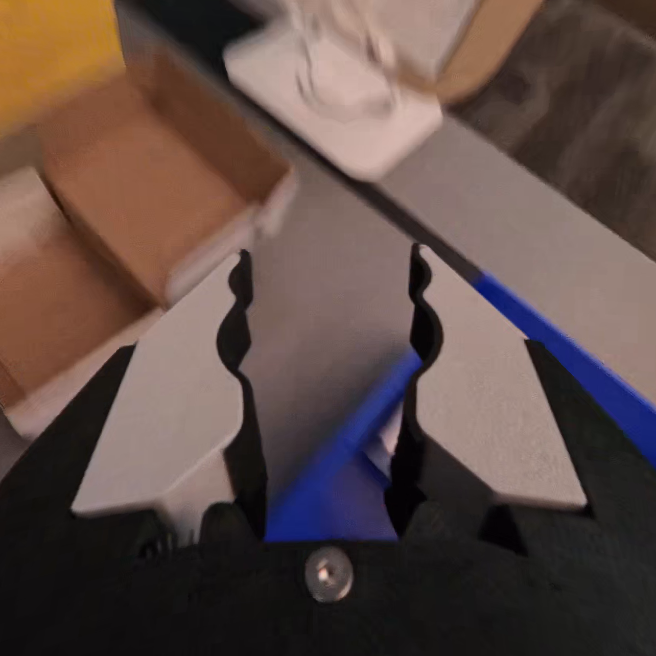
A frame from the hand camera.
Prompt: So is the spot at (335, 110) further from the camera than 20 centimeters, would you say?
Response: Yes.

Prompt: How long would a straight line from the spot at (262, 282) to the spot at (365, 331) be? In cm, please. Leave out the unit.
Response: 10.0

Prompt: How far away from the viewer does the spot at (205, 104) sit? In cm, please. Leave out the unit.
Response: 28.9

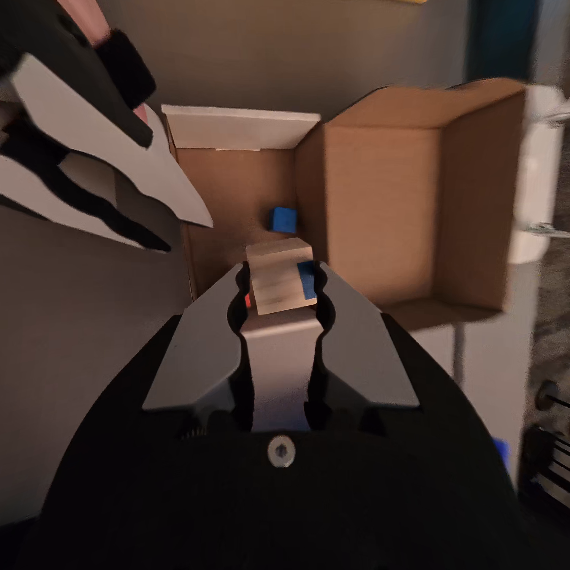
Prompt: So is the spot at (504, 412) further from the camera than 70 centimeters, would you say?
Response: No.

Prompt: How long would a straight line from the spot at (504, 412) to the spot at (324, 352) be? In cm, please. Leave out the unit.
Response: 52.2

Prompt: How far away from the viewer does the spot at (51, 364) sit? In cm, please. Leave out the unit.
Response: 18.6

